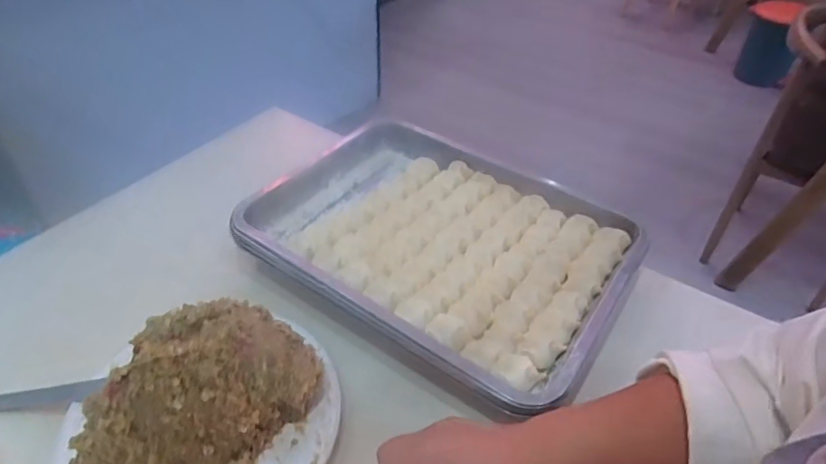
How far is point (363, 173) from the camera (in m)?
0.550
